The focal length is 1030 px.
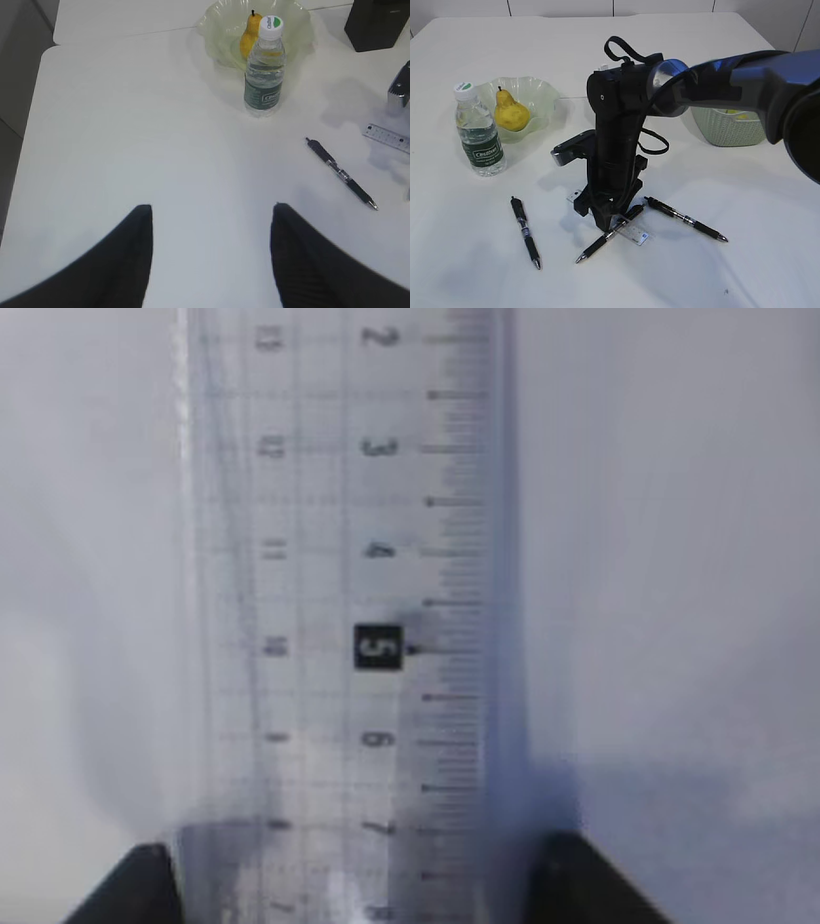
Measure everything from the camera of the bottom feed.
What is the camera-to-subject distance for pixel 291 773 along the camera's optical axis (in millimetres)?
112

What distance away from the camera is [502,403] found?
3.99 inches

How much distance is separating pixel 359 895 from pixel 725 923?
4.2 centimetres

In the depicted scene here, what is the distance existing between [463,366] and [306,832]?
0.052m

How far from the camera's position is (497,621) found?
4.31 inches

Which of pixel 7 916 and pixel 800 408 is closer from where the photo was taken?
pixel 800 408

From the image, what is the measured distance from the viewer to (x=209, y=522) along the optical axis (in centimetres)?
10.6

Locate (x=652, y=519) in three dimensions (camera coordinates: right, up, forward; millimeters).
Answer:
(24, 9, 105)

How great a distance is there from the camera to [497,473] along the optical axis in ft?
0.339

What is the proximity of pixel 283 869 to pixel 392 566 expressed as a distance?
0.038 m

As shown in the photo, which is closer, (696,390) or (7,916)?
(696,390)

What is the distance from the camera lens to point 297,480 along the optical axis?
10.3cm

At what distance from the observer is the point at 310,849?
0.373 feet

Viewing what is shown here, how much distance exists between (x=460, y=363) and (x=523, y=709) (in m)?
0.037

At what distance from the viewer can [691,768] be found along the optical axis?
0.373 feet

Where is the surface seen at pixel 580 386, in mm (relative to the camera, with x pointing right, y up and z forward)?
(16, 22, 101)

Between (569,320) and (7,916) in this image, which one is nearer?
(569,320)

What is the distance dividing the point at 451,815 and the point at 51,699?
0.154ft

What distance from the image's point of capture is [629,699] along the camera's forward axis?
0.111 m

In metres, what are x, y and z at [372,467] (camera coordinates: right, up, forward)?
(-0.004, 0.015, 0.102)

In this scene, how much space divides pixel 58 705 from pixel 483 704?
0.048m
